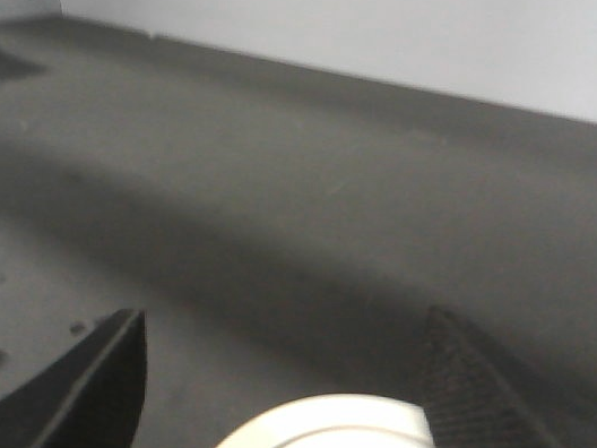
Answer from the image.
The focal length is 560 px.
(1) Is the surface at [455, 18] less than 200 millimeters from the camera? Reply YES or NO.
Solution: NO.
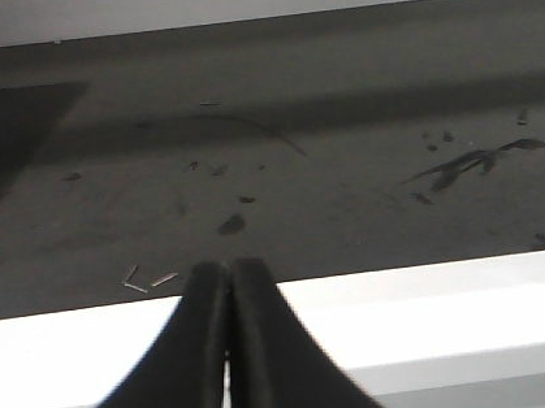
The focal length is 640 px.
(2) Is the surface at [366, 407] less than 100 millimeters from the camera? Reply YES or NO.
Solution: YES.
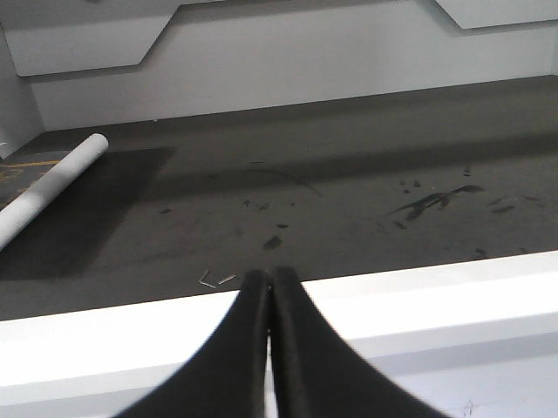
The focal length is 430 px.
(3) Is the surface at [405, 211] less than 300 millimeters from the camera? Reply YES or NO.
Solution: NO.
